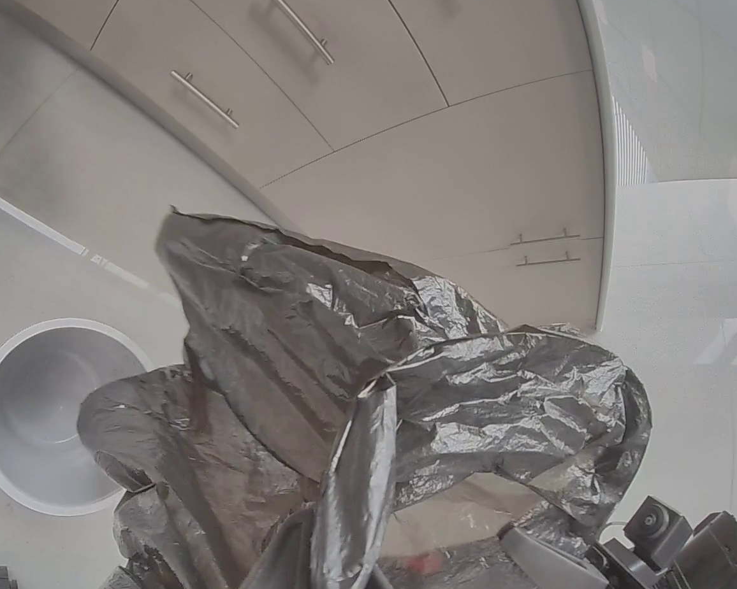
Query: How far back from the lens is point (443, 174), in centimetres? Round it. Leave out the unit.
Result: 61
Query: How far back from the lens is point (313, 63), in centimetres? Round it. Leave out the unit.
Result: 45
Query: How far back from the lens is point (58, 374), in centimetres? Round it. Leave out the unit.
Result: 39
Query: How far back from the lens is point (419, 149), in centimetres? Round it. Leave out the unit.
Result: 57
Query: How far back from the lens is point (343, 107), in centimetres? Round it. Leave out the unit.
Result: 52
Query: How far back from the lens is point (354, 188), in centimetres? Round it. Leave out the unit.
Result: 68
